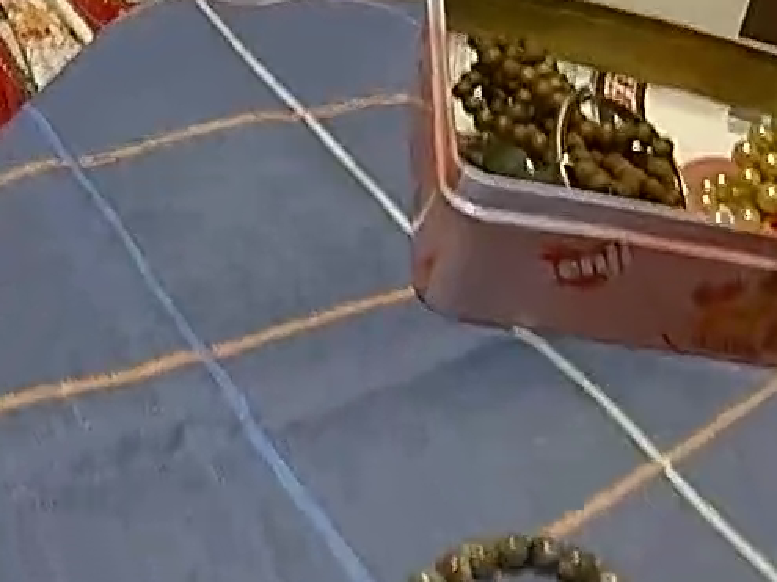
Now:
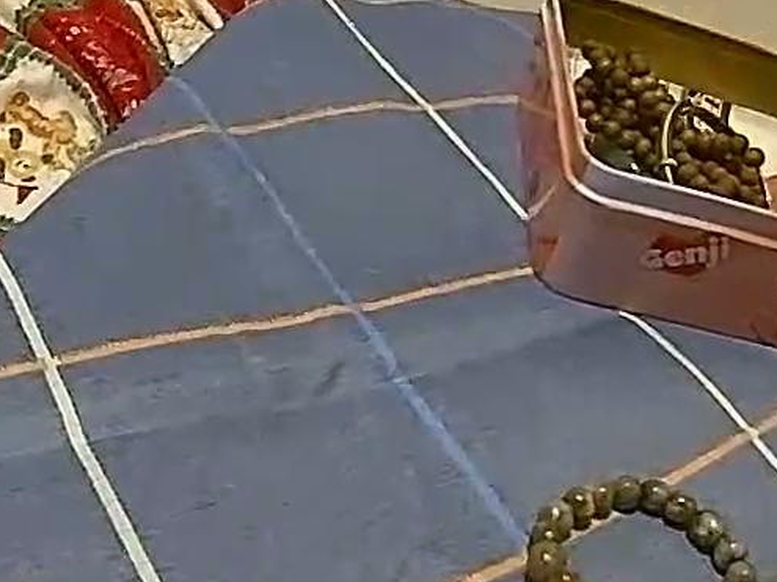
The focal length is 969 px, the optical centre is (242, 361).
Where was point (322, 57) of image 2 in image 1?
[194, 68]
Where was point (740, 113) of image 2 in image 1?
[656, 94]
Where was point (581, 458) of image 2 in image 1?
[457, 516]
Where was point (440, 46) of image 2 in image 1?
[323, 46]
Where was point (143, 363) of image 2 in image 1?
out of view
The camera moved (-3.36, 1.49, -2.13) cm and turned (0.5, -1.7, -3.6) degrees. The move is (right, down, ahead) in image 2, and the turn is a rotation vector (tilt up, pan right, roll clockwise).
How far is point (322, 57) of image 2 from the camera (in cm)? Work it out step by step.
Match in image 1: (194, 68)
Lens distortion: too large to triangulate
Depth by eye ≈ 36.9 cm
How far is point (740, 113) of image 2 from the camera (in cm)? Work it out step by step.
Match in image 1: (656, 94)
Lens distortion: too large to triangulate
Depth by eye ≈ 38.6 cm
